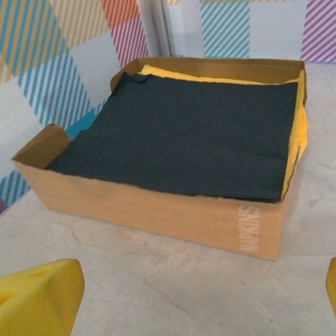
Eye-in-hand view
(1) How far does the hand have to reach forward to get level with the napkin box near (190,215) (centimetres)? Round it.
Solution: About 8 cm, forward only.
